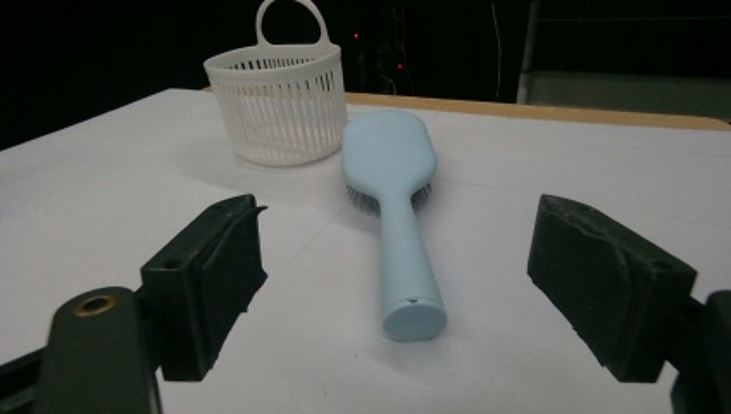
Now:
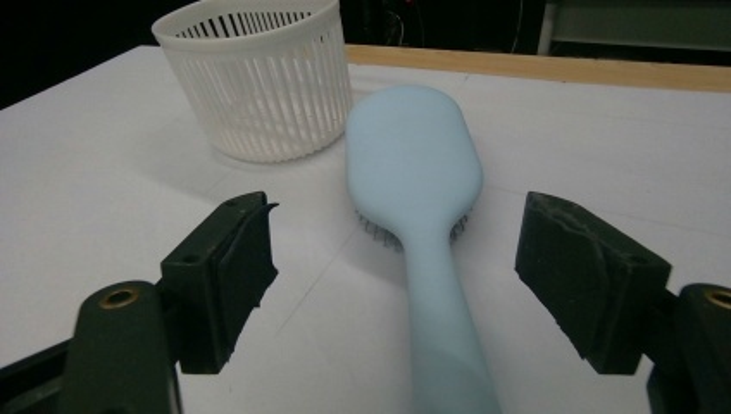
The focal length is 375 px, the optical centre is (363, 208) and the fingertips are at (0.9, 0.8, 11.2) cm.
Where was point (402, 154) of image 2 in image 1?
[381, 148]
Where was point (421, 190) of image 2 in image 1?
[393, 169]
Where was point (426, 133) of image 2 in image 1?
[399, 136]
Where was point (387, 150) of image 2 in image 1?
[370, 146]
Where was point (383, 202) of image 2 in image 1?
[366, 176]
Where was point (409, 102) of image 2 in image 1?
[388, 118]
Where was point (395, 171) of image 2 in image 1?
[375, 158]
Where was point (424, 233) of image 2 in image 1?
[393, 193]
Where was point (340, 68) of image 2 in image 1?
[340, 98]
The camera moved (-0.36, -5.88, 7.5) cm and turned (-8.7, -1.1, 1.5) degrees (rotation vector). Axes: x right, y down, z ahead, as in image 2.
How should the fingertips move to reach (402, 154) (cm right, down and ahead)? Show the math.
Match in image 1: (381, 148)
Lens distortion: small
Without the rotation = (381, 148) rotated by (8.7, 1.1, -1.5) degrees = (387, 87)
Parallax in y = 87 − 154 = -67 px
Pixels from centre = 87 − 208 = -121 px
Depth = (focal length × move down − pixels from centre × move ahead) / parallax = (375 × (-5.88) − (-121) × 7.5) / (-67) = (-2205 − (-907.5)) / (-67) = -1297.5 / (-67) = 19.4 cm
Right of the camera = (x − centre x) × depth / focal length = (402 − 363) × 19.4 / 375 = 2.0 cm
Down from the camera = (y − centre y) × depth / focal length = (154 − 208) × 19.4 / 375 = -2.8 cm
From the fingertips = (right, down, depth) − fingertips = (2.0, -2.8, 19.4) − (0.9, 0.8, 11.2) = (1.1, -3.6, 8.2) cm
Is that point where the fingertips would close? no
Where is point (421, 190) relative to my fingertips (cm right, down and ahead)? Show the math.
Match in image 1: (393, 169)
Lens distortion: small
Without the rotation = (393, 169) rotated by (8.7, 1.1, -1.5) degrees = (399, 109)
Parallax in y = 109 − 190 = -81 px
Pixels from centre = 109 − 208 = -99 px
Depth = (focal length × move down − pixels from centre × move ahead) / parallax = (375 × (-5.88) − (-99) × 7.5) / (-81) = (-2205 − (-742.5)) / (-81) = -1462.5 / (-81) = 18.1 cm
Right of the camera = (x − centre x) × depth / focal length = (421 − 363) × 18.1 / 375 = 2.8 cm
Down from the camera = (y − centre y) × depth / focal length = (190 − 208) × 18.1 / 375 = -0.9 cm
From the fingertips = (right, down, depth) − fingertips = (2.8, -0.9, 18.1) − (0.9, 0.8, 11.2) = (1.9, -1.7, 6.9) cm
Is that point where the fingertips would close? no
